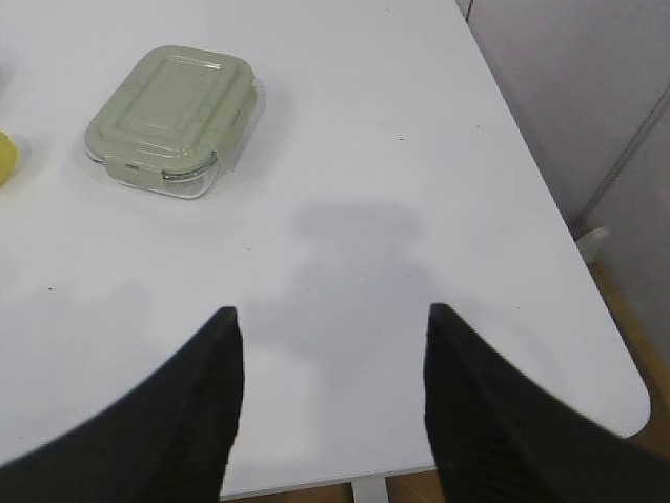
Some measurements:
How much distance separates the camera from the lunch box near (171, 116)?
The camera is 39.5 cm from the lunch box near (171, 116).

What's the z-distance of the surface at (489, 297) from the camera?
Maybe 38.2 cm.

Tell me how far into the scene the surface at (267, 25) sits, measured from the camera.
It's 56.7 cm away.

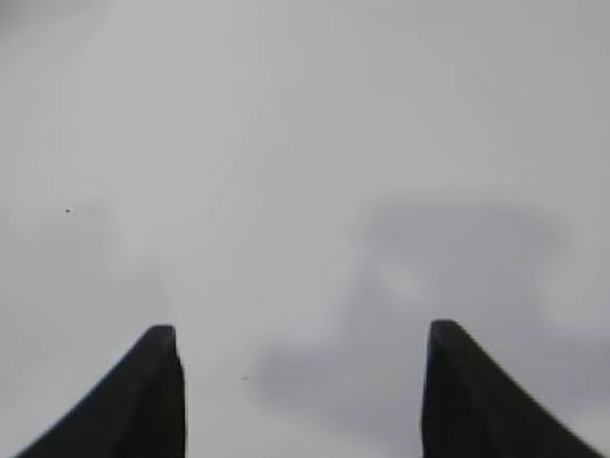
How much distance separates the camera from the surface at (427, 316)?
The camera is 37.7 cm from the surface at (427, 316).

What's the z-distance of the surface at (606, 259) from the camera?
Maybe 40.0 cm.

Tell me how far into the scene the surface at (152, 214) sits, measured from the camera.
It's 40.2 cm away.

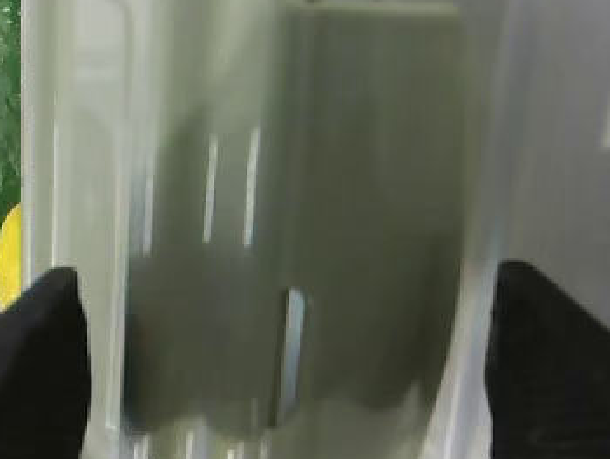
How much distance separates the camera from the surface at (63, 34)?
The camera is 14.3 cm from the surface at (63, 34).

What's the z-distance of the surface at (251, 325) from the camera?
Maybe 10.1 cm.

Tell me how far into the scene the lunch box near (271, 192) sits, measured from the camera.
It's 9.6 cm away.

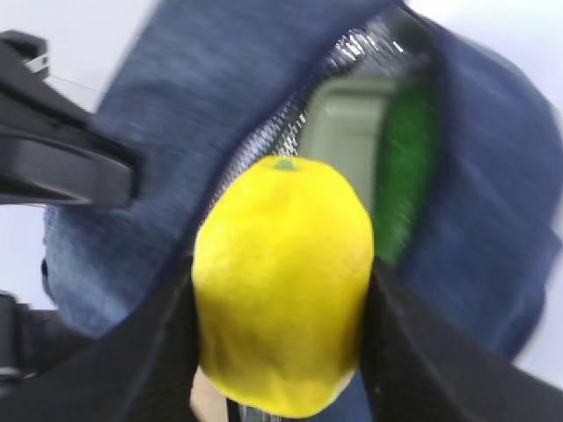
How much distance separates the camera from the lemon near (281, 281)?
The camera is 9.8 cm from the lemon near (281, 281).

What's the z-distance of the surface at (190, 192) from the camera?
Maybe 17.1 cm.

Tell me how far into the scene the surface at (496, 379) sits, measured from the camera.
It's 6.6 cm away.

